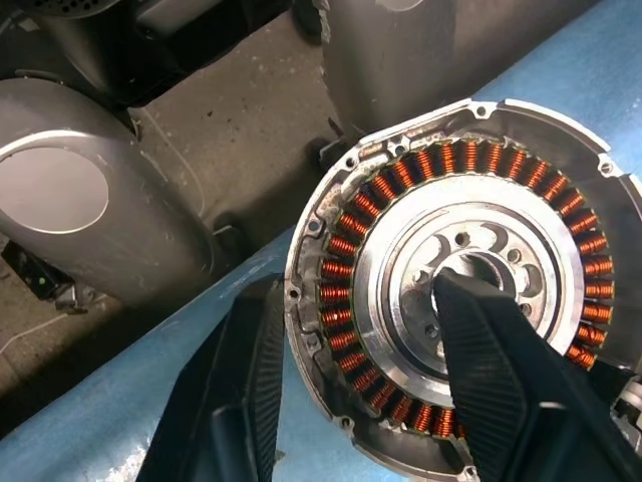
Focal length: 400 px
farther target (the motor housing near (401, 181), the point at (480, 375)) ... motor housing near (401, 181)
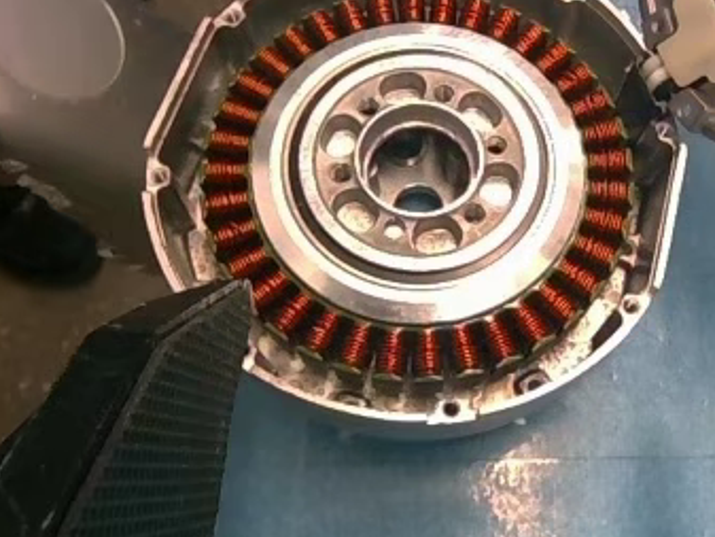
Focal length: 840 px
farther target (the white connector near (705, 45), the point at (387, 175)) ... point at (387, 175)
